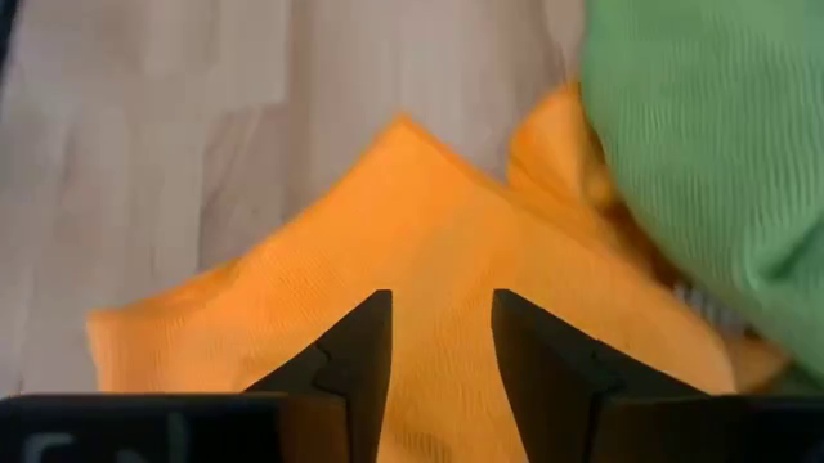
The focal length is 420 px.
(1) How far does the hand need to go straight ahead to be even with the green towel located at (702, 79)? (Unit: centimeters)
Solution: 5.9cm.
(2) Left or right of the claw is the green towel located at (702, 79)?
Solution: Right.
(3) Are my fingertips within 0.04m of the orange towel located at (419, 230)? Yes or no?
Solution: No.
